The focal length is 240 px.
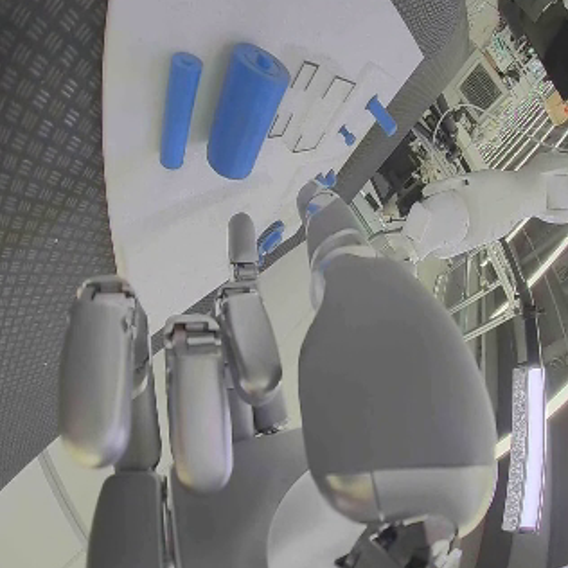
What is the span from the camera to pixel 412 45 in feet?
0.72

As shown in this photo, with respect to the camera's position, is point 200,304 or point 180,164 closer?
point 180,164

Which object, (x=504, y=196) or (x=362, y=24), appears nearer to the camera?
(x=362, y=24)

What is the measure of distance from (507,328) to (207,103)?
3.23m

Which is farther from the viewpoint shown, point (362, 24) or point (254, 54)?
point (362, 24)

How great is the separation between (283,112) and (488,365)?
284.1 centimetres

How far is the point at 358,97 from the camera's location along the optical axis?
0.780ft

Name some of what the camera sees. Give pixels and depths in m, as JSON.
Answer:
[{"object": "thick cylinder", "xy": [245, 110], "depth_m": 0.110}]

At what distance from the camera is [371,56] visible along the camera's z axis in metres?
0.19

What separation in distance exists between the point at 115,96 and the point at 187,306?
0.31 meters

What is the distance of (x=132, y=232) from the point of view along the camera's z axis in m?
0.15

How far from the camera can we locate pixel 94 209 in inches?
4.65

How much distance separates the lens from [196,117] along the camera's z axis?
4.92 inches

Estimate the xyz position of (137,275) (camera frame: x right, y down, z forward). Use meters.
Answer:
(-0.132, -0.006, 0.196)

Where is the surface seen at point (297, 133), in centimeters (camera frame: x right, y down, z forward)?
(1.1, -10.1, 18.9)

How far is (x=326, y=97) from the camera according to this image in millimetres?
170

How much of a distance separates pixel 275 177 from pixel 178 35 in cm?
18.4

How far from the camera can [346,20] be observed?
0.13 metres
